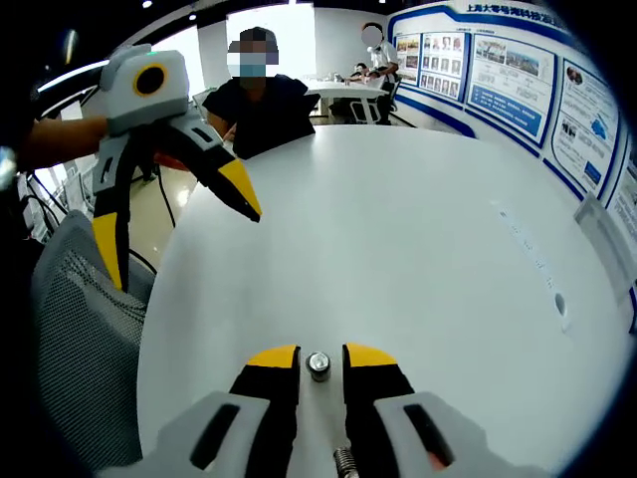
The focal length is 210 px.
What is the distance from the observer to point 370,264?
9.09 inches

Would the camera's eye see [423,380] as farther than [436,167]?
No

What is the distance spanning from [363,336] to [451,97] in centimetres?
311.7

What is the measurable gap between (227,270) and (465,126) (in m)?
2.893

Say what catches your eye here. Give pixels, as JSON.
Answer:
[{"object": "mesh chair", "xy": [81, 330]}, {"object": "person", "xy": [264, 100]}]

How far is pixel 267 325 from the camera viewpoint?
18.6 cm

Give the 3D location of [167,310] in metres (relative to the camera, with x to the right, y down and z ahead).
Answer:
(-0.181, 0.074, 0.189)

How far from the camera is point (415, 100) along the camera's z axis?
2.617 meters

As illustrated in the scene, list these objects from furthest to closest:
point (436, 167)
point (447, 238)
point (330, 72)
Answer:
point (330, 72)
point (436, 167)
point (447, 238)

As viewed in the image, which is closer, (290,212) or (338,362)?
(338,362)

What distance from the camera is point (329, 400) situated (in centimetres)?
13.9

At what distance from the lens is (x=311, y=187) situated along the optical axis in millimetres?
337

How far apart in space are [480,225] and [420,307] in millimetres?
202

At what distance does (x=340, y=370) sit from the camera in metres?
0.156

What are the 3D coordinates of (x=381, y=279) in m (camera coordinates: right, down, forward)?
(0.064, 0.035, 0.218)

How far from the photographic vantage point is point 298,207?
0.302 m

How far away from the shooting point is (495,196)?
33.6 cm

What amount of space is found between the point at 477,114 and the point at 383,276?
2.681m
